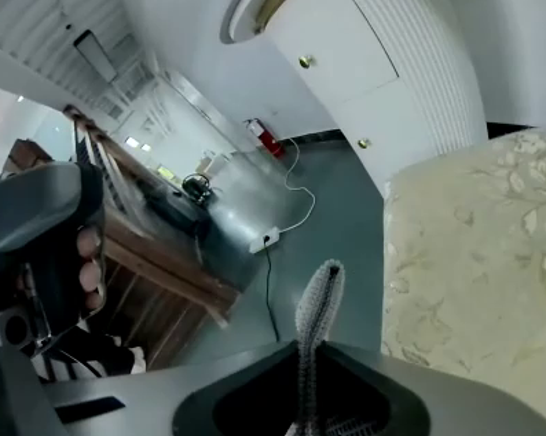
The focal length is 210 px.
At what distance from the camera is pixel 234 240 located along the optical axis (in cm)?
155.1

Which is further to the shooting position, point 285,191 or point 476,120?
point 285,191

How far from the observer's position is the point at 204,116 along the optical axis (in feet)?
11.15

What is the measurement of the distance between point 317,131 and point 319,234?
0.96 meters

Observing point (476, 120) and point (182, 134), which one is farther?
point (182, 134)

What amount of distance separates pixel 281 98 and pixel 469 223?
163.4cm

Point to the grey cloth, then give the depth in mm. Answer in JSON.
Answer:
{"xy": [315, 306], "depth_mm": 97}

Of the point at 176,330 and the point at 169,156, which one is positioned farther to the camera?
the point at 169,156

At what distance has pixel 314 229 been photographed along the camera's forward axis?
3.261ft

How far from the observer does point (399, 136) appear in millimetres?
381

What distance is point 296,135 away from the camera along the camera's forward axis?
1785mm

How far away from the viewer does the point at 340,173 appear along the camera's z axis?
114.7cm

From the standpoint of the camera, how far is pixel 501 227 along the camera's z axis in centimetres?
10.5

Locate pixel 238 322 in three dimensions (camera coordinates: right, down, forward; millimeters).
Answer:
(-181, 508, 954)

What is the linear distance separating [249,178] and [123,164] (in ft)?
5.21

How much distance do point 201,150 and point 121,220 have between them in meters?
4.12

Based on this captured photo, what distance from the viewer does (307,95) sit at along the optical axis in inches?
49.58

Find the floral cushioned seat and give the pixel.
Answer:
[532, 279]

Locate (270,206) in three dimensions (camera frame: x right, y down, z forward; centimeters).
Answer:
(-2.1, -7.8, 148.6)
